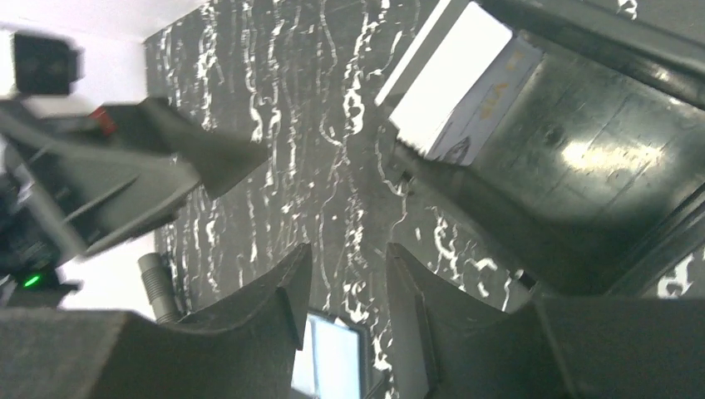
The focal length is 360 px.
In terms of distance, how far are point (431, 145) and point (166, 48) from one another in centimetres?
60.9

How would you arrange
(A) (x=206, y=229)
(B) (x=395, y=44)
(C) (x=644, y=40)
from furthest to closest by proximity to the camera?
1. (A) (x=206, y=229)
2. (B) (x=395, y=44)
3. (C) (x=644, y=40)

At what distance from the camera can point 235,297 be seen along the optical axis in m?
0.089

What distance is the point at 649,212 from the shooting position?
20.3 centimetres

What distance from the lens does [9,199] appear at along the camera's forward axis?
0.248 meters

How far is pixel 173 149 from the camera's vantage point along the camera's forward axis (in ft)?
0.971

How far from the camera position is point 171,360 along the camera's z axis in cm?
4.2

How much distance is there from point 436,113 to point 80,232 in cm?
22.2

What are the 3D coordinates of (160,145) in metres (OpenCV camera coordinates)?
(-0.155, -0.046, 0.288)

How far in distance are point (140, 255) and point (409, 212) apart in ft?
2.307

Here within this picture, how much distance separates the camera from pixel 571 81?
22.3 centimetres

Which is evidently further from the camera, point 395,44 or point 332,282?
point 332,282

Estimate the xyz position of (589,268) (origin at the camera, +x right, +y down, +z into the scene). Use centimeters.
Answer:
(14.3, 4.0, 21.6)

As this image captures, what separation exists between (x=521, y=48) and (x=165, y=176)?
0.221 metres

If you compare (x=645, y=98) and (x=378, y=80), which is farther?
(x=378, y=80)

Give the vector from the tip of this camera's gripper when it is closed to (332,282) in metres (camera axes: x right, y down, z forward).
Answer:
(-0.021, 0.067, 0.242)

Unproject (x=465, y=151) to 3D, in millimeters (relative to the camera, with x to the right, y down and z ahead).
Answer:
(81, -37, 257)

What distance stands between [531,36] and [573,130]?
0.067 meters

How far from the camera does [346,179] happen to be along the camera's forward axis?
1.199 ft

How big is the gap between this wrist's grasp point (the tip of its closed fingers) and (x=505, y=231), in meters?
0.102

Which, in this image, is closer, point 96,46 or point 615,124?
point 615,124

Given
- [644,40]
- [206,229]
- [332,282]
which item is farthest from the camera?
[206,229]

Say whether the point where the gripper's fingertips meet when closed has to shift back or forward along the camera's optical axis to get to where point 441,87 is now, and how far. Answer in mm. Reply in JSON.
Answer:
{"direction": "forward", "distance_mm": 76}

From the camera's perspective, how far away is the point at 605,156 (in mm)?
214

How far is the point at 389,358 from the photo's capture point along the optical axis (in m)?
0.345

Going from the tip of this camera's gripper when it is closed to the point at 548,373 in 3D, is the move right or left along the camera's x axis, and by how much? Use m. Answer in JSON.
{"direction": "right", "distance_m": 0.020}

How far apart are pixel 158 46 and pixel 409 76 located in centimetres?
62.0
